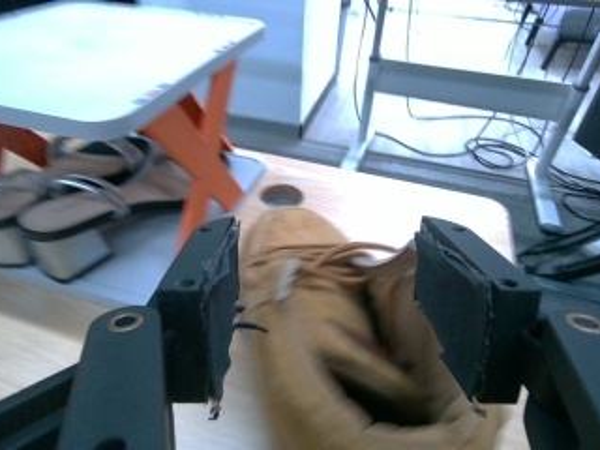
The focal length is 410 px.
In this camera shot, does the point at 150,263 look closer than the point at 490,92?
Yes

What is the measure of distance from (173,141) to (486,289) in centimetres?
26.1

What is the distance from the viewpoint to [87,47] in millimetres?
331

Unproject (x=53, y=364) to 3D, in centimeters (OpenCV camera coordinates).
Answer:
(-18.2, 10.3, 29.5)

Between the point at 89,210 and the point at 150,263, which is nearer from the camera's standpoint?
the point at 89,210

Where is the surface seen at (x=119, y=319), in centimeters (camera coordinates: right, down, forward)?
(-2.9, 1.5, 6.6)

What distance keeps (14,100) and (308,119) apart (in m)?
1.747

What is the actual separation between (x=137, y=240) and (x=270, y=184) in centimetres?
16.8

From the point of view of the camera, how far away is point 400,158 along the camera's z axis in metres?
1.795

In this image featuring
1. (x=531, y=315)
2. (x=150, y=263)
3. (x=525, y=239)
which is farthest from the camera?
(x=525, y=239)

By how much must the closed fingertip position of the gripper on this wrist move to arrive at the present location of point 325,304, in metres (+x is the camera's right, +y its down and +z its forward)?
(0.008, 0.041, 0.132)

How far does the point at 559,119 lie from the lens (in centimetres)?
153.7

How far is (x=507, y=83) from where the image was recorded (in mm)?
1544

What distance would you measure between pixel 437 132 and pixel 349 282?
1914 mm

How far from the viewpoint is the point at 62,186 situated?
0.353 meters

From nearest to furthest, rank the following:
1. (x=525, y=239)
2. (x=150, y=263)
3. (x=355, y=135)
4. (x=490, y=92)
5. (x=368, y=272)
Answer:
(x=368, y=272) → (x=150, y=263) → (x=525, y=239) → (x=490, y=92) → (x=355, y=135)

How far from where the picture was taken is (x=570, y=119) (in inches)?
59.86

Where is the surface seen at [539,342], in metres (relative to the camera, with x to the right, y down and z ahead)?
(0.040, 0.020, 0.068)

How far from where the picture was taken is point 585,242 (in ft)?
4.556

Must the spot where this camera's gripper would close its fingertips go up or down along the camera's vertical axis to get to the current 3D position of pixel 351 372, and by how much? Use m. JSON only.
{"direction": "down", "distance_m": 0.075}

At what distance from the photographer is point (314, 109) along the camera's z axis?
1.999 metres

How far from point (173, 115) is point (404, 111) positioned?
2043mm

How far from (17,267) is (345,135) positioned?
5.531ft

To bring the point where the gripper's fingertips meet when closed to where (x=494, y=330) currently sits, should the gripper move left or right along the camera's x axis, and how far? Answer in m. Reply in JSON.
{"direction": "right", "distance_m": 0.027}

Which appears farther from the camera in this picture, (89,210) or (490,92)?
(490,92)

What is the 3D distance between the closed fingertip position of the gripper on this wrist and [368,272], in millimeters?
150

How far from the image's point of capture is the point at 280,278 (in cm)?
25.2
